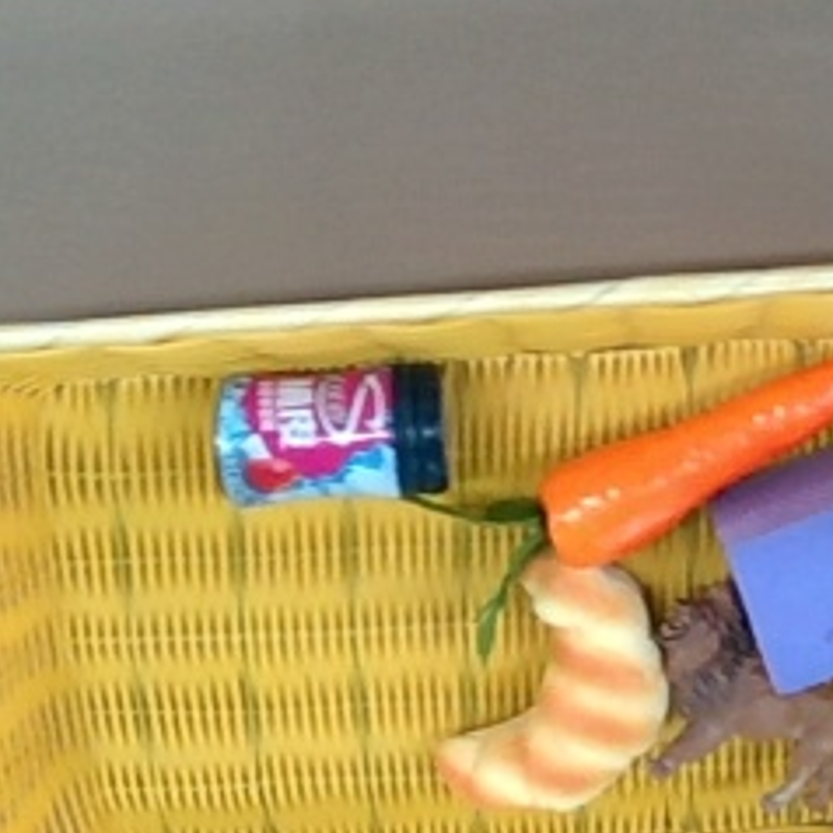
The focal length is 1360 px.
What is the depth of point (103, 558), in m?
0.530
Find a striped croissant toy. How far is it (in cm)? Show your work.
Position in the image: (558, 754)
Edge pixels: (516, 808), (628, 574)
Size in pixels = sqrt((628 - 516)^2 + (808 - 574)^2) = 259 px
Real size: about 10.4 cm
Depth = focal length * real size / size in pixels = 1360 * 10.4 / 259 = 54.6 cm
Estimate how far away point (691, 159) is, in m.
0.494
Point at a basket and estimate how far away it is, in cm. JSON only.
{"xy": [190, 698], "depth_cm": 55.0}
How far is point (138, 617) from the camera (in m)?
0.538
